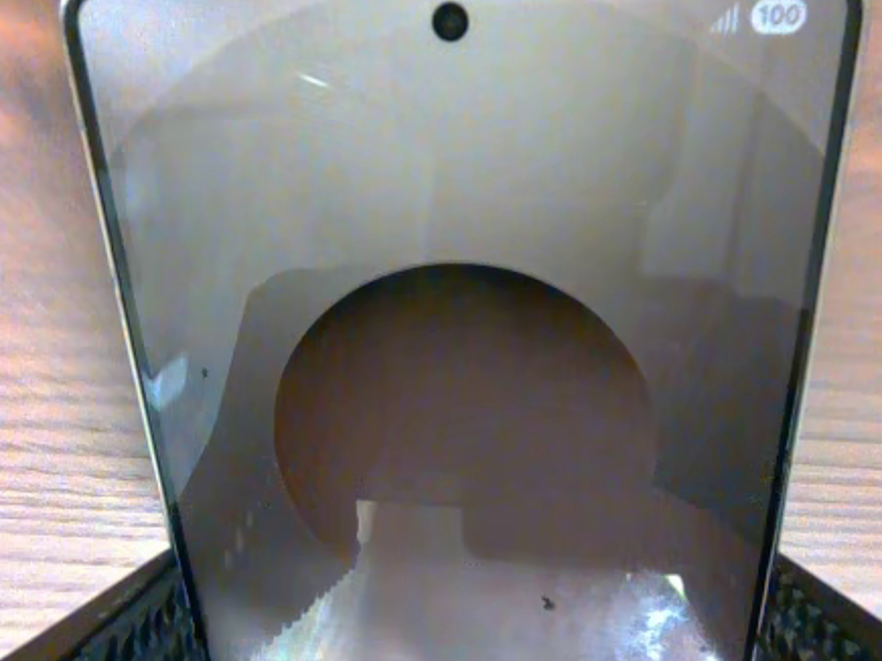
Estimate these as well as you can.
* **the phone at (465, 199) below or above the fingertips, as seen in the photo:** above
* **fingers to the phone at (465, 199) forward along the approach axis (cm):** 0.7
